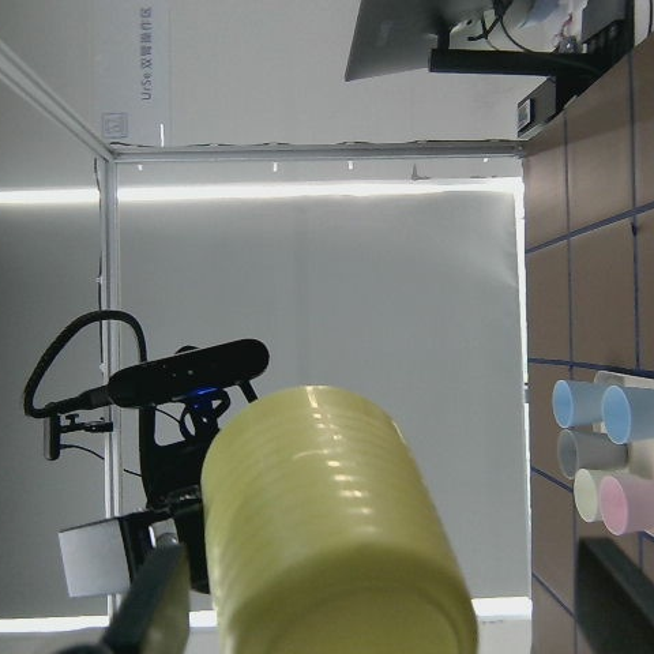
### sideways offset the bright yellow IKEA cup vs gripper
(Unit: cm) Return JSON. Count right as positive.
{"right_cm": -1.2}

### Find the distance between the bright yellow IKEA cup and the camera. (Unit: cm) Return JSON.
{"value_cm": 13.9}

